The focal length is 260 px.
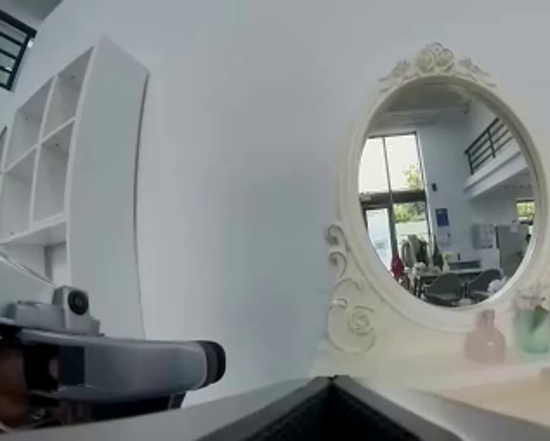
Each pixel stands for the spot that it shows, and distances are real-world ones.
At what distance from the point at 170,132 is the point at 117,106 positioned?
0.746 feet

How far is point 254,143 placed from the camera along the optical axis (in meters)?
0.737

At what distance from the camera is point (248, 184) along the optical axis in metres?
0.726

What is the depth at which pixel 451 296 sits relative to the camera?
0.508m

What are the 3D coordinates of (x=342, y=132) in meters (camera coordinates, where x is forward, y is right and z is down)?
(0.623, 0.161, -0.220)

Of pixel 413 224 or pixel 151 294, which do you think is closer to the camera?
pixel 413 224

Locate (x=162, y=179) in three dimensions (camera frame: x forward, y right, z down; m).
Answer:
(0.875, -0.377, -0.137)

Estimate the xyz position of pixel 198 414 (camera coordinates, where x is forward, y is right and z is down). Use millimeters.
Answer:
(72, -27, 60)

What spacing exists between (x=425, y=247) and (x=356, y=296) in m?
0.208

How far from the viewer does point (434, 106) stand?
1.880ft

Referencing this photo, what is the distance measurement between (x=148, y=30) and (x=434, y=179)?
136.4cm

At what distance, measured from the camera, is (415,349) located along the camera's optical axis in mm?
484

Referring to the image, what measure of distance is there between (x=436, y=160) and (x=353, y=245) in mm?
312

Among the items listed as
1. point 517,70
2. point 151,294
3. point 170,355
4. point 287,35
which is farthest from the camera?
point 151,294

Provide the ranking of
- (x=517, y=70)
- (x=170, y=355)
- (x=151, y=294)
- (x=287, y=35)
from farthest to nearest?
1. (x=151, y=294)
2. (x=287, y=35)
3. (x=517, y=70)
4. (x=170, y=355)

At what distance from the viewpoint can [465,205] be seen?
0.536 m

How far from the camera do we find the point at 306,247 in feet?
2.078

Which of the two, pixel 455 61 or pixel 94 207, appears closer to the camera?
pixel 455 61

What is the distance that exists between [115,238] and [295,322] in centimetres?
62.9

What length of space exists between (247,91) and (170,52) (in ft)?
1.567

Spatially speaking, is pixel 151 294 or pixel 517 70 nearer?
pixel 517 70

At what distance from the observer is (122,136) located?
88.6 centimetres

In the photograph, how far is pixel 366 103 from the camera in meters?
0.585
